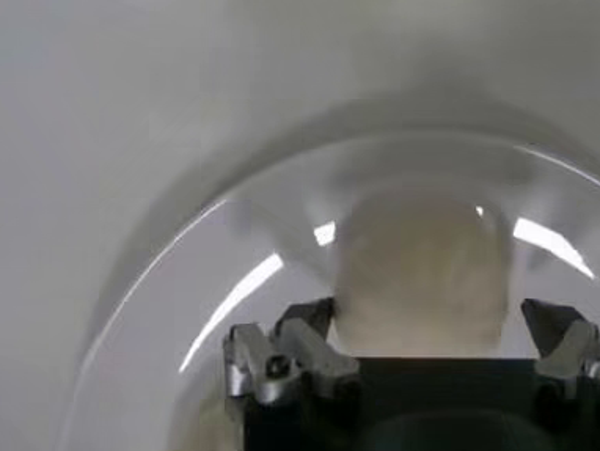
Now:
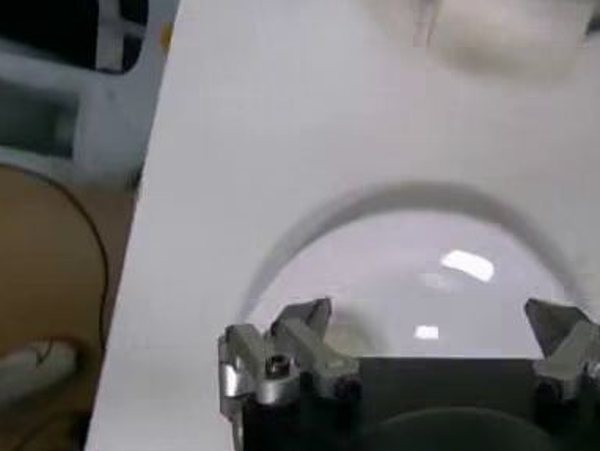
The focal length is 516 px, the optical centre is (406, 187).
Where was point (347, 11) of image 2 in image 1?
out of view
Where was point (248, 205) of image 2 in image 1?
[60, 188]
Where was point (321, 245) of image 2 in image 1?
[199, 241]
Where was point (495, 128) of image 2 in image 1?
out of view
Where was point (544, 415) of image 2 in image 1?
on the gripper
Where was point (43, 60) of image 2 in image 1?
out of view
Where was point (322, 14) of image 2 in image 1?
out of view
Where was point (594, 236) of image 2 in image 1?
out of view
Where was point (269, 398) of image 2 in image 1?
on the gripper
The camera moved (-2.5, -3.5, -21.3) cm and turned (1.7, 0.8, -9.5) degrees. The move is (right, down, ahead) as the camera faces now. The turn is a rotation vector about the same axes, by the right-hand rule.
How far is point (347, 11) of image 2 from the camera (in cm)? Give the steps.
In image 1: out of view, so can't triangulate
Depth by eye ~ 46.2 cm
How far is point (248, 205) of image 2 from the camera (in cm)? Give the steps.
In image 1: (60, 188)
Lens distortion: small
Corrected for the turn = (60, 188) rotated by (-1.7, -0.8, 9.5) degrees = (53, 145)
Parallax in x = 53 - 248 = -195 px
Pixels from centre = 53 - 406 = -353 px
Depth = (focal length * move right - pixels from centre * move ahead) / parallax = (516 * (-2.5) - (-353) * (-21.3)) / (-195) = (-1290 - 7518.9) / (-195) = -8808.9 / (-195) = 45.2 cm
